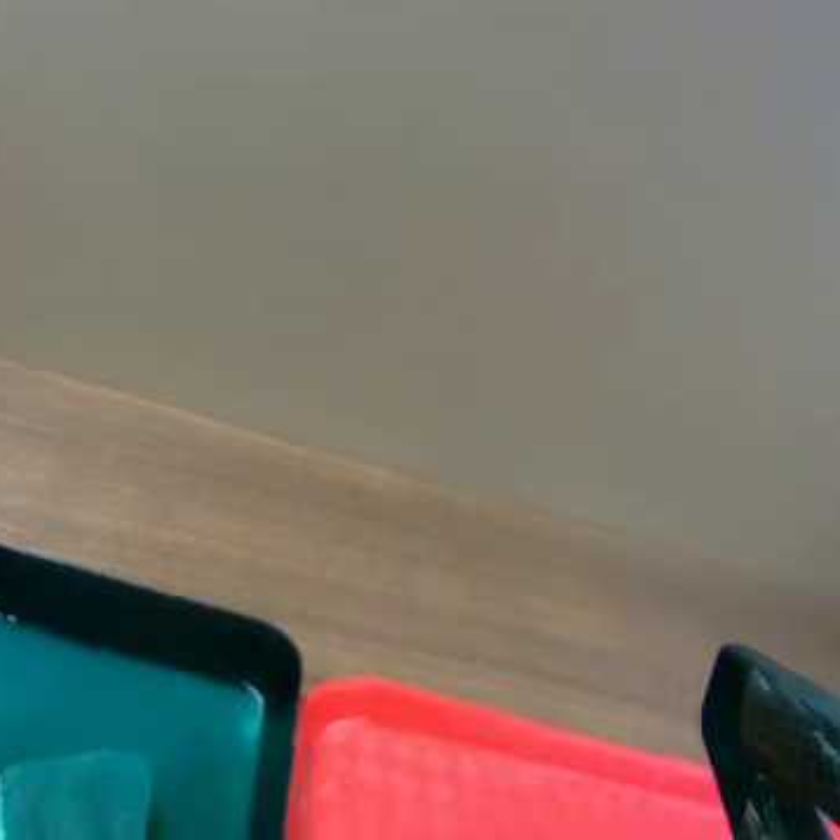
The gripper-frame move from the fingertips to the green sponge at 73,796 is 9 centimetres left, 16 centimetres down and 11 centimetres forward.
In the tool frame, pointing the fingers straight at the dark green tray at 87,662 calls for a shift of 11 centimetres left and 19 centimetres down.
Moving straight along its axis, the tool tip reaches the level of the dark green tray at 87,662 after 20 centimetres.
